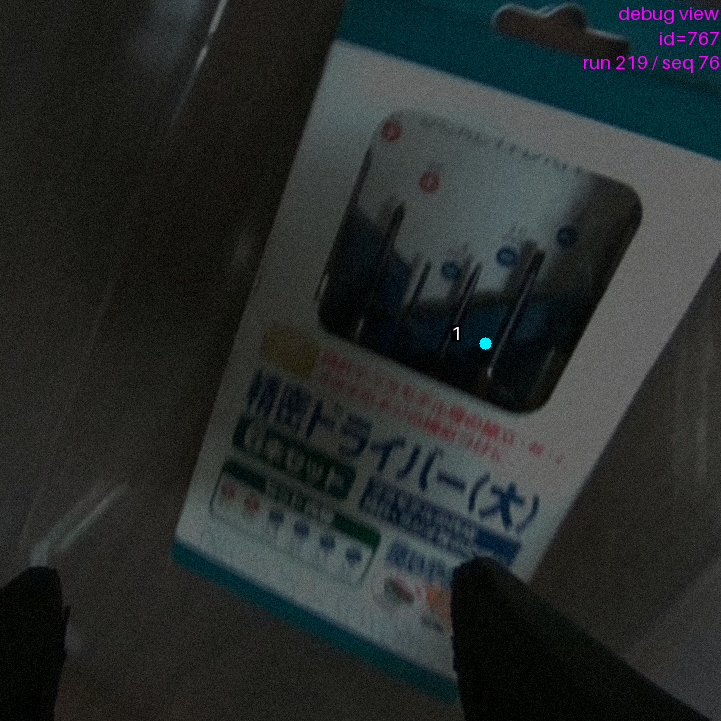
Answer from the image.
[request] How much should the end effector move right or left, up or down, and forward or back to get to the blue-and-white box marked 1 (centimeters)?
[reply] Right: 3.9 centimeters, up: 2.4 centimeters, forward: 3.4 centimeters
